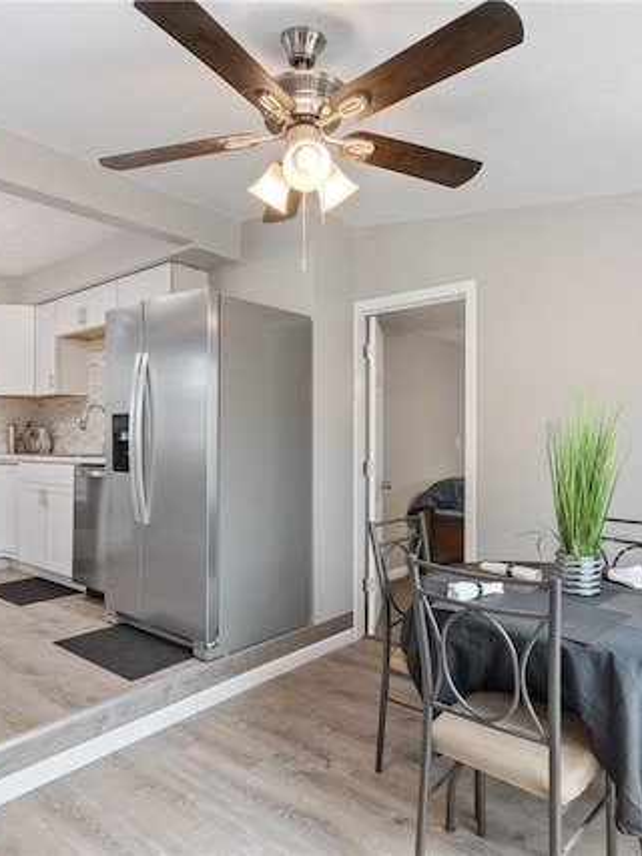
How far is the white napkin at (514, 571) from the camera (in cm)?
214.8
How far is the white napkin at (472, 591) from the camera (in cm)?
183.0
